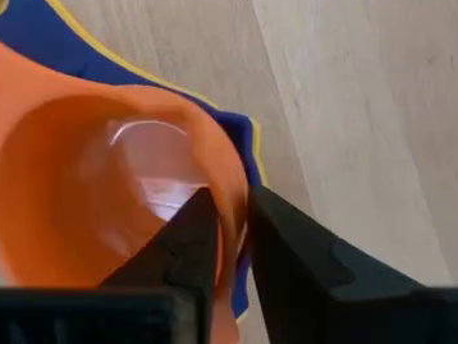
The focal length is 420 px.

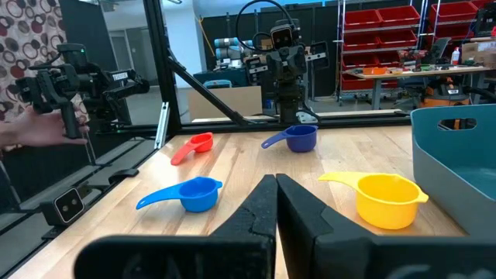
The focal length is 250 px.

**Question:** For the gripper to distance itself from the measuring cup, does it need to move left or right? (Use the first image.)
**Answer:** right

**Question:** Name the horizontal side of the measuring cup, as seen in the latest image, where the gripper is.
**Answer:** left

